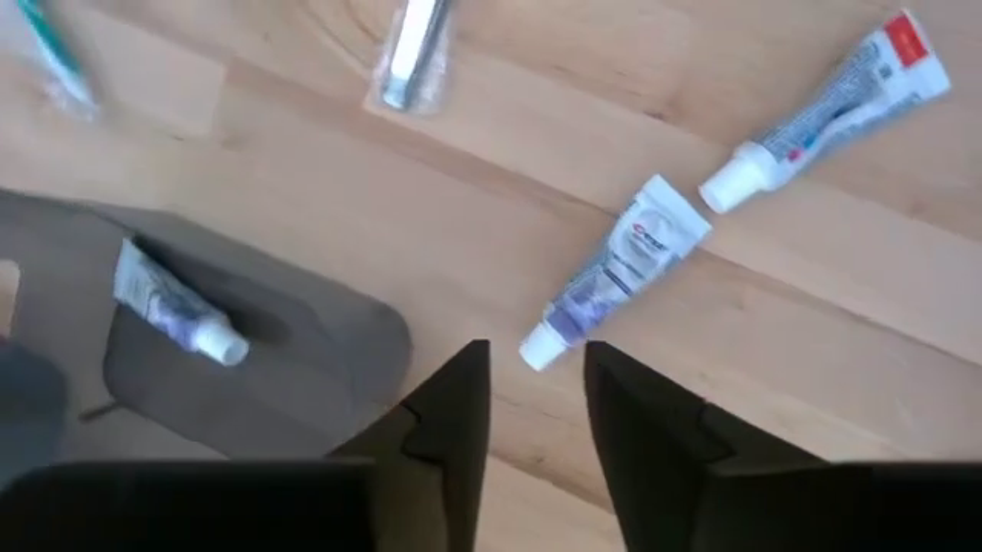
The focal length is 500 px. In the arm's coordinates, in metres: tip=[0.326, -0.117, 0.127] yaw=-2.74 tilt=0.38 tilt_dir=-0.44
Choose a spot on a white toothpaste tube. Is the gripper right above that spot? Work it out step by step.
White toothpaste tube: pixel (617, 269)
Where the gripper would land: (585, 307)
Error right in the picture ≈ 0.014 m
Error up in the picture ≈ 0.017 m
Picture right, in the arm's axes = (cos(yaw), sin(yaw)) = (cos(-2.74), sin(-2.74)) = (-0.920, -0.391)
Picture up, in the arm's axes = (-sin(yaw), cos(yaw)) = (0.391, -0.920)
Move = error right × picture right + error up × picture up = 0.014 × (-0.920, -0.391) + 0.017 × (0.391, -0.920) = (-0.006, -0.021) m
Goal = tip + move = (0.326, -0.117) + (-0.006, -0.021) = (0.320, -0.138) m
Length of the move = √((-0.006)² + (-0.021)²) = 0.022 m
Lined up (within 0.02 m)? 0.022 ≥ 0.02, so no
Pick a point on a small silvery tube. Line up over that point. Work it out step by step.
Small silvery tube: pixel (415, 45)
Where the gripper would land: (585, 307)
Error right in the picture ≈ -0.080 m
Error up in the picture ≈ 0.121 m
Picture right, in the arm's axes = (cos(yaw), sin(yaw)) = (cos(-2.74), sin(-2.74)) = (-0.920, -0.391)
Picture up, in the arm's axes = (-sin(yaw), cos(yaw)) = (0.391, -0.920)
Move = error right × picture right + error up × picture up = -0.080 × (-0.920, -0.391) + 0.121 × (0.391, -0.920) = (0.121, -0.080) m
Goal = tip + move = (0.326, -0.117) + (0.121, -0.080) = (0.447, -0.197) m
Length of the move = √(0.121² + (-0.080)²) = 0.145 m
Lined up before moving (within 0.02 m)? 0.145 ≥ 0.02, so no
